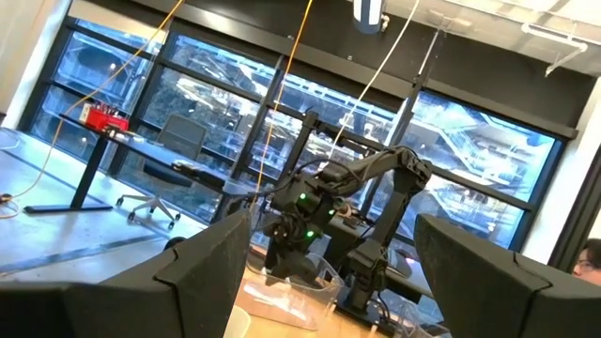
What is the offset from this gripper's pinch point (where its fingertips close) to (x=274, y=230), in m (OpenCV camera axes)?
(-0.065, 0.093, 0.476)

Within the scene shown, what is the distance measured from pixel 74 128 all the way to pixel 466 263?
4896mm

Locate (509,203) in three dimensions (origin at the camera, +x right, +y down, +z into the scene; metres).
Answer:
(2.118, 0.322, 3.097)

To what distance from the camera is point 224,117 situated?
373.3 centimetres

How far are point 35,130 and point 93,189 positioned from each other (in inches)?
69.18

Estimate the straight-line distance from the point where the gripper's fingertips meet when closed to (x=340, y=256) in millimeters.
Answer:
1111

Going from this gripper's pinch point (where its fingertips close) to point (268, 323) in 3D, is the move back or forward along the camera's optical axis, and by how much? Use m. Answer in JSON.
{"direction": "forward", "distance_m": 0.453}

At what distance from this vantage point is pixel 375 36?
331.8cm

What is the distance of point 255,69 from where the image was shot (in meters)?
3.66

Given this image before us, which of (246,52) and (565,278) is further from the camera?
(246,52)

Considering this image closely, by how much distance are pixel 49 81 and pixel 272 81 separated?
318.4 centimetres

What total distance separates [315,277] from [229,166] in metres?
3.28

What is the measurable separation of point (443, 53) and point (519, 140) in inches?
47.16

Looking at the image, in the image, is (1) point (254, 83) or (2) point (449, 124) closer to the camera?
(2) point (449, 124)

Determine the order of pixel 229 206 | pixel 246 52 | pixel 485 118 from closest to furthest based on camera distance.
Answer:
pixel 229 206
pixel 485 118
pixel 246 52

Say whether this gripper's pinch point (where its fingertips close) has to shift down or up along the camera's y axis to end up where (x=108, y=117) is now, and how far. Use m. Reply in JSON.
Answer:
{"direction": "up", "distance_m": 0.446}

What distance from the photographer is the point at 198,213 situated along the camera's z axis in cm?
369.2

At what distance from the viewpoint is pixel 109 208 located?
301.2 cm

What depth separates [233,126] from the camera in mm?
3711

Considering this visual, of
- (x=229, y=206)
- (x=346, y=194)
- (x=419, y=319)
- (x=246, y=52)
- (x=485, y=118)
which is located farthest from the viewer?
(x=246, y=52)

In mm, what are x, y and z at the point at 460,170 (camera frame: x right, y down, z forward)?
(1673, -17, 3221)

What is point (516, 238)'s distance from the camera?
3.06 m

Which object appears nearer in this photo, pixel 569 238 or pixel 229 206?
pixel 569 238

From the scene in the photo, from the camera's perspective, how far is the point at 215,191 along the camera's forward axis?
207.2 centimetres

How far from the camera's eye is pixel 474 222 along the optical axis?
10.416ft

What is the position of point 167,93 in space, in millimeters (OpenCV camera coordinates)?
(-1745, -1010, 3889)

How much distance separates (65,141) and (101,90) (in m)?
0.81
